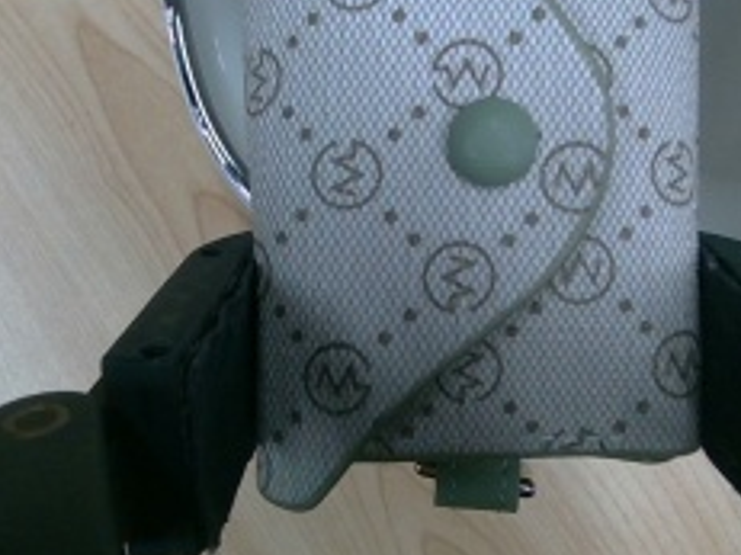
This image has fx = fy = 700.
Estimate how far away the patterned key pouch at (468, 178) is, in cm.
8.0
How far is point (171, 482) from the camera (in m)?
0.068
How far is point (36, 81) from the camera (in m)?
0.193
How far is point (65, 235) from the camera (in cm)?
19.8
